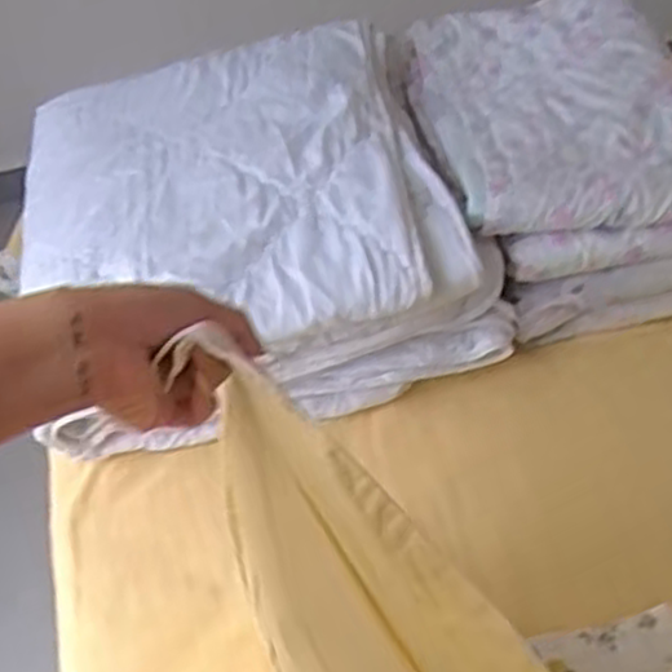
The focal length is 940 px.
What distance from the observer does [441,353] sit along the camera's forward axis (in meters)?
1.050

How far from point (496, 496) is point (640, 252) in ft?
1.042

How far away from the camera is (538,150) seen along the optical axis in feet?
3.579

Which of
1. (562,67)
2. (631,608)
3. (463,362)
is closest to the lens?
(631,608)

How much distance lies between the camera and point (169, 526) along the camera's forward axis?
3.411 ft

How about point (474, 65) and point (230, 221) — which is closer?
point (230, 221)

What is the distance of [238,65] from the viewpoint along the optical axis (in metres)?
1.187

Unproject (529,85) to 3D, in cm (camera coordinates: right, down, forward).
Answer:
(24.1, -31.1, 119.3)

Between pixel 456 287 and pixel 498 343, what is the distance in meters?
0.108

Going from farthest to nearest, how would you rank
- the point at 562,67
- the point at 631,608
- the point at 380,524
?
the point at 562,67
the point at 631,608
the point at 380,524

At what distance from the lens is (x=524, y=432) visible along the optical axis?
1.064 metres

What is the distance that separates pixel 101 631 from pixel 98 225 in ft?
1.493

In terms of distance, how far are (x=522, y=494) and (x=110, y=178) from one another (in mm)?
598

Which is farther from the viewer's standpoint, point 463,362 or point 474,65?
point 474,65

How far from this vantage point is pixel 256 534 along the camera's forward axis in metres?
0.614

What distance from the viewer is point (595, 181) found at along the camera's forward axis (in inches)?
40.52

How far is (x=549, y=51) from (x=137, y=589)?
827 mm

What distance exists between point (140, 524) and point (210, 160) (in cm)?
41.8

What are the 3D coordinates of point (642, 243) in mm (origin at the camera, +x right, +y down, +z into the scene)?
(340, -102, 1055)

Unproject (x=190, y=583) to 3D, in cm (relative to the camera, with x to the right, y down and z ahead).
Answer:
(-15.6, 26.5, 99.6)

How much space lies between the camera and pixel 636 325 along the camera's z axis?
3.766 feet

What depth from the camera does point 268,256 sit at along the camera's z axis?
3.276 ft
